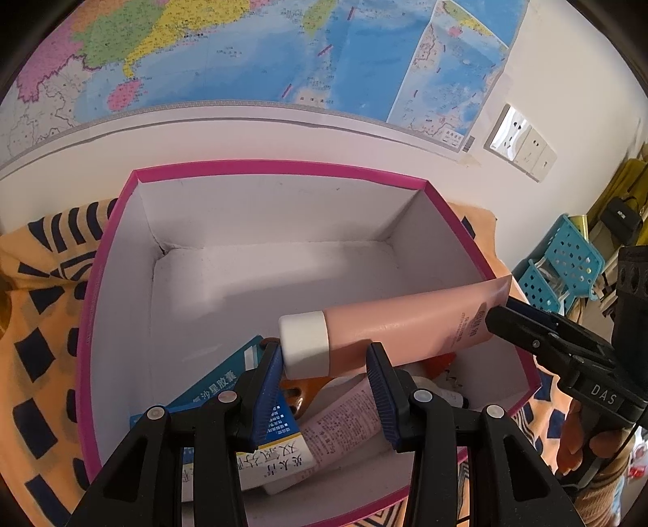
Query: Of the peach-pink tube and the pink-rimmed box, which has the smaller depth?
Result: The peach-pink tube.
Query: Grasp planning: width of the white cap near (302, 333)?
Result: Approximately 2.2 cm.
